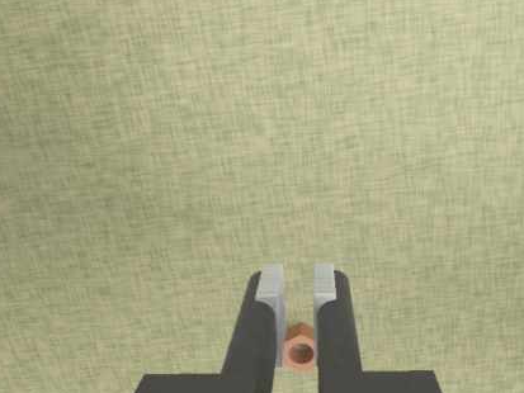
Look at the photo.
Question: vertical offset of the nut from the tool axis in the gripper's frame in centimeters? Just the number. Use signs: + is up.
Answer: -12.5

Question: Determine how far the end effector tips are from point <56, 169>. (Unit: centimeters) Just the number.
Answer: 19.9

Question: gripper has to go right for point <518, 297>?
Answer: yes

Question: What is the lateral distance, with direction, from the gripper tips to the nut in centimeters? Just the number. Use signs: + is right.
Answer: -0.8

